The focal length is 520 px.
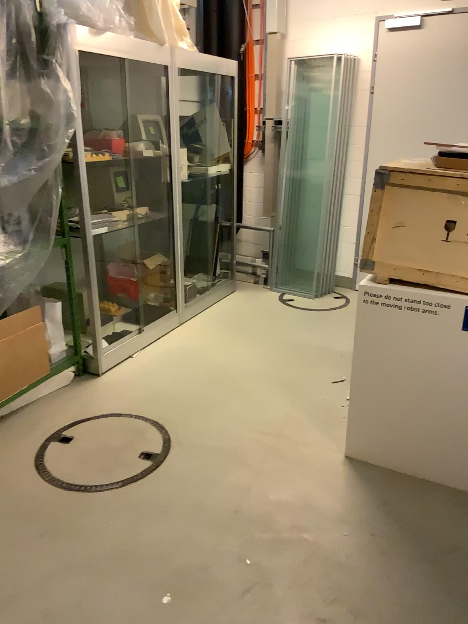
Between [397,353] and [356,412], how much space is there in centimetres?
37

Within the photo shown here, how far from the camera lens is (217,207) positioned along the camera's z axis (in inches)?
182

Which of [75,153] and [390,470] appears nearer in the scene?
[390,470]

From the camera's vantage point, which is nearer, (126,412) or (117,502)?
(117,502)

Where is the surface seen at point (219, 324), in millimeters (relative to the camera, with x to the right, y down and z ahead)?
(-109, 152, 4141)

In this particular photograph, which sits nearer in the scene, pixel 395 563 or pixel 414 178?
pixel 395 563

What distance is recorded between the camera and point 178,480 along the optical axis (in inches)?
92.3

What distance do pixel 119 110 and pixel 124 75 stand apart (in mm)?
276

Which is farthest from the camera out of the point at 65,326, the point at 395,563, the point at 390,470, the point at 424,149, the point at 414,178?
the point at 424,149

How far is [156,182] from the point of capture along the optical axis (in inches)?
156

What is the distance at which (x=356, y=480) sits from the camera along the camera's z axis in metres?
2.34

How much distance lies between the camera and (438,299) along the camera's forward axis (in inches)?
81.9

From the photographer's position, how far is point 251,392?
3.12m

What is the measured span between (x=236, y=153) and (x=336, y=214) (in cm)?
107

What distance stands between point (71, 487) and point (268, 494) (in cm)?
87

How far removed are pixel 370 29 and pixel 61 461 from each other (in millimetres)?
4053

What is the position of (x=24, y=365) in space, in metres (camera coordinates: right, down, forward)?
(-1.15, 0.33, 2.87)

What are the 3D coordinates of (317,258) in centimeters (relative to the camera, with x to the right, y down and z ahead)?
(77, -43, 478)

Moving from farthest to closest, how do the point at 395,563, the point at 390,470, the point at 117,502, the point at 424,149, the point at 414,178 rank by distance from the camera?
the point at 424,149 > the point at 390,470 > the point at 117,502 > the point at 414,178 > the point at 395,563

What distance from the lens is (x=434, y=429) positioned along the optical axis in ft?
7.42

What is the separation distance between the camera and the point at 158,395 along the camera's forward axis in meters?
3.09

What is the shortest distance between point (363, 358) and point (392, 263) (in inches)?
17.5

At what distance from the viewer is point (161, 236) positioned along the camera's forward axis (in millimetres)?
3984
